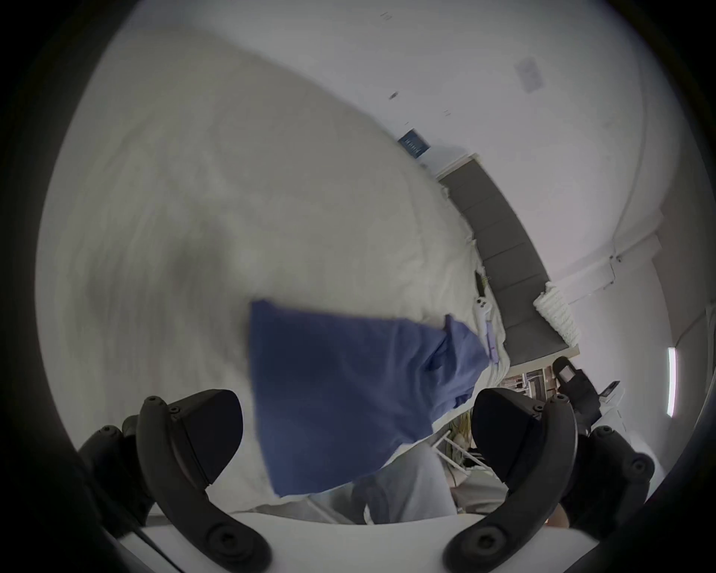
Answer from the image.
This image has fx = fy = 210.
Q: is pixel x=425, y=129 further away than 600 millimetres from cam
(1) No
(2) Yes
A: 2
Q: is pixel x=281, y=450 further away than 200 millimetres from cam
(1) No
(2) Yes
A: 1
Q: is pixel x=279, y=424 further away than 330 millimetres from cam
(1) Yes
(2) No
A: 2
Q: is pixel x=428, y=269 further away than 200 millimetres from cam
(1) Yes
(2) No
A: 1
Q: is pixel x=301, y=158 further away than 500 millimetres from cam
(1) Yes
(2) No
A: 2
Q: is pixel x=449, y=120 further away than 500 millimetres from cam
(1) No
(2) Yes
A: 2
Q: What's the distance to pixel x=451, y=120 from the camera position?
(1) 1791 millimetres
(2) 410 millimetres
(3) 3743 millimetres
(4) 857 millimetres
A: 4
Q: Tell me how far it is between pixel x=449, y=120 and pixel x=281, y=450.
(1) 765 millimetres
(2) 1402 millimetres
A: 2
